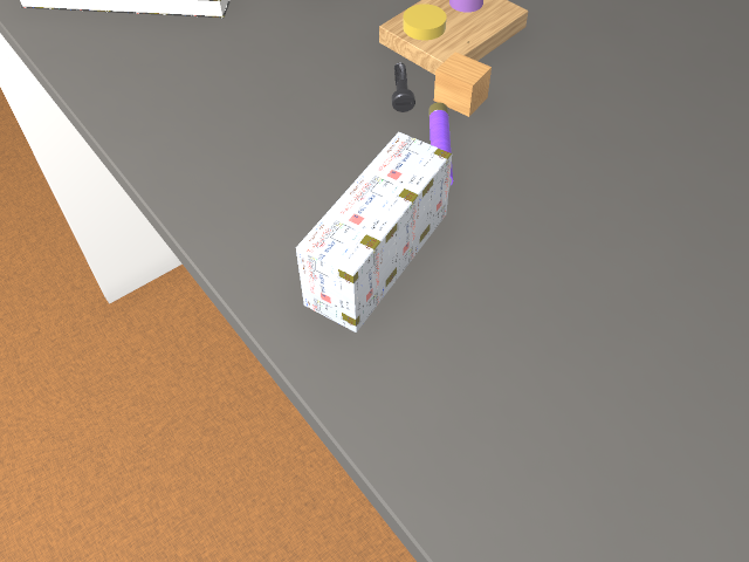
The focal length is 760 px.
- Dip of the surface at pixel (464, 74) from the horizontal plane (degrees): 1
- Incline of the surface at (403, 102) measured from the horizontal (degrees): 90
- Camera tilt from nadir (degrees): 37
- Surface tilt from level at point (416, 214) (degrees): 90
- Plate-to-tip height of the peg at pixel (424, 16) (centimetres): 1.3
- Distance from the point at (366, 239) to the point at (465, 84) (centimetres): 24.4
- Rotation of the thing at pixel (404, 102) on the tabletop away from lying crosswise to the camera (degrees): 87
